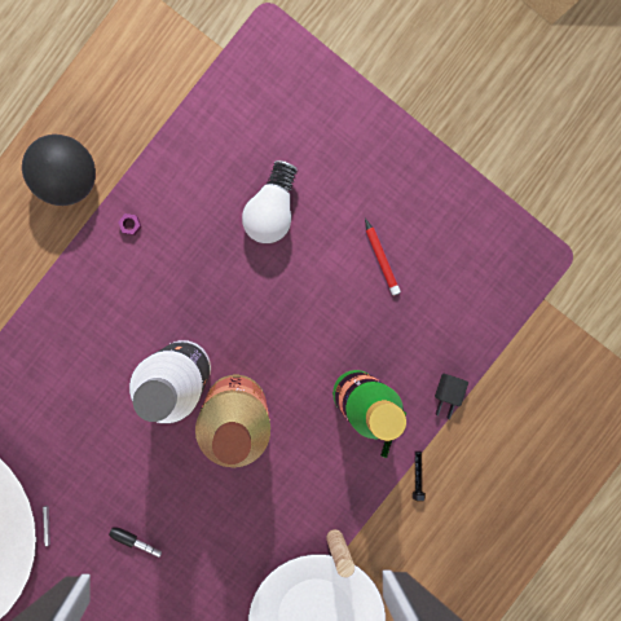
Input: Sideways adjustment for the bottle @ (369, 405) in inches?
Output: right 4.1 inches
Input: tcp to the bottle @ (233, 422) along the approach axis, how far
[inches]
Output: 11.6 inches
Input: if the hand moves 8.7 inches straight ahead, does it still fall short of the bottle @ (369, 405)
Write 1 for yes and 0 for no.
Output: 1
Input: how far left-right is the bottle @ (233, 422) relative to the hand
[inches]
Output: left 0.3 inches
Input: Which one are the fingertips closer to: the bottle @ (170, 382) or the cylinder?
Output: the bottle
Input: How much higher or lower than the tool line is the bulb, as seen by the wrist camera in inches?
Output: up 6.2 inches
